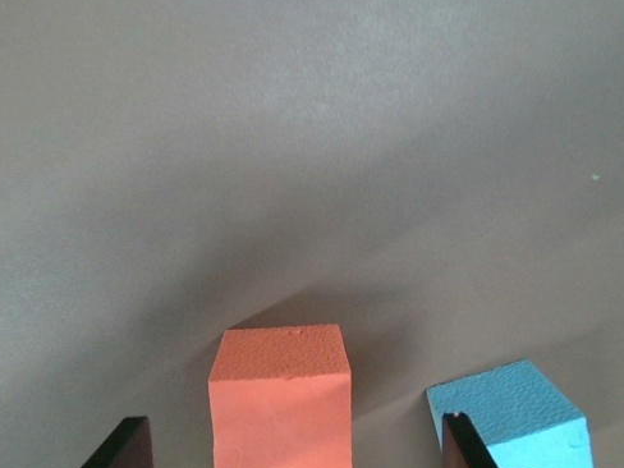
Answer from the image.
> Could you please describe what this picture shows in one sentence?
Two foam-like blocks, one orange-red and one blue, sit on a plain grey surface, with the dark tips of a gripper visible at the bottom edge.
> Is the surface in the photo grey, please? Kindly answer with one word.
Yes
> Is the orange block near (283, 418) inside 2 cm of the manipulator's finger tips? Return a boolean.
False
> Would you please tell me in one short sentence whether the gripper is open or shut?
The gripper is open.
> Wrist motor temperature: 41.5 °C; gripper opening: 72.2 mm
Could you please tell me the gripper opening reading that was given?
72.2 mm
